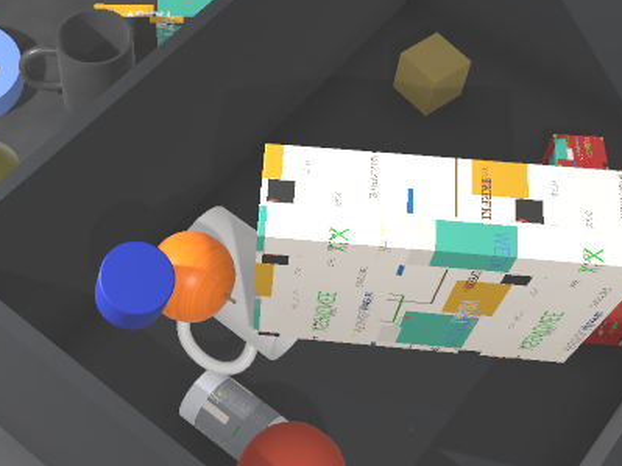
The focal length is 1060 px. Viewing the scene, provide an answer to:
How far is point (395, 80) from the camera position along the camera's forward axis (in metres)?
1.025

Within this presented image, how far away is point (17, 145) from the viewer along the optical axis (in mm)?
957

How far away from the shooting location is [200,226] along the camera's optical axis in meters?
0.777

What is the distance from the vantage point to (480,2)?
1.039 metres

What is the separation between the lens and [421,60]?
993 mm

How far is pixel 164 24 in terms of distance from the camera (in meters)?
1.013

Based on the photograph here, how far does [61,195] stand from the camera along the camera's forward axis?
72.3cm

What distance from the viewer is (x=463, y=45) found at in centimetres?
107.0

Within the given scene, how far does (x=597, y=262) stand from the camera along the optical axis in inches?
23.32

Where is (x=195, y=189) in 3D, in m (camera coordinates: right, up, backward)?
(-0.099, 0.038, -0.914)
